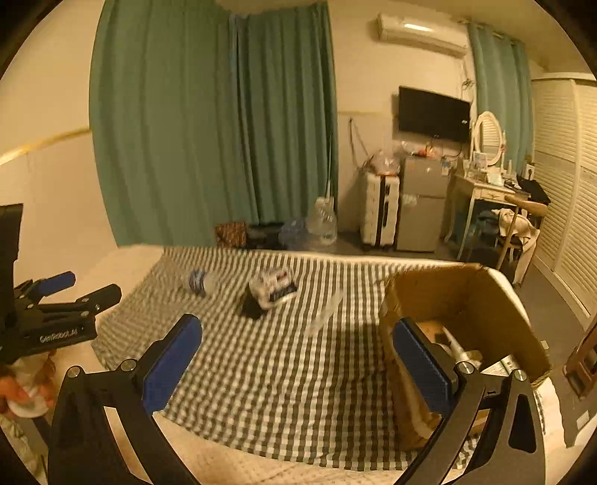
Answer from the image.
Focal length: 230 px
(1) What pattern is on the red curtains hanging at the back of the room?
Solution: The curtains are green and plain.
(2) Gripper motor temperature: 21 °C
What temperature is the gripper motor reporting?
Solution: 21 °C
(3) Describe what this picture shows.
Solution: A robot gripper reaches over a checkered cloth with a few items and a cardboard box on it, in a room with curtains, a wall-mounted screen, a small fridge and a vanity table.
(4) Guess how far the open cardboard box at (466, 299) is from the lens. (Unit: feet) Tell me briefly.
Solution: The open cardboard box at (466, 299) sits 1.3 feet from the camera.
